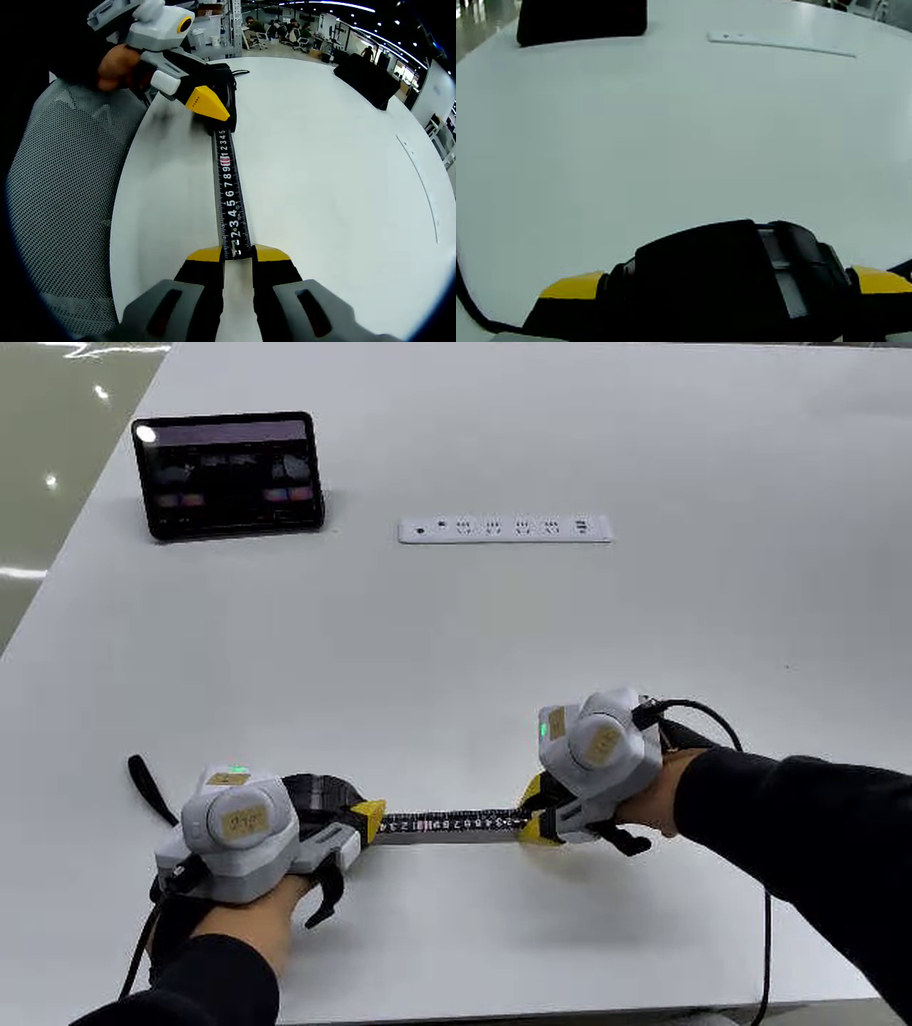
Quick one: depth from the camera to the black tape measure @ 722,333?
6.0 centimeters

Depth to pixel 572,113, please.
25.9 centimeters

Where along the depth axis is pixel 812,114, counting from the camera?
26.6 centimeters

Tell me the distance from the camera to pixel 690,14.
51.4 centimeters

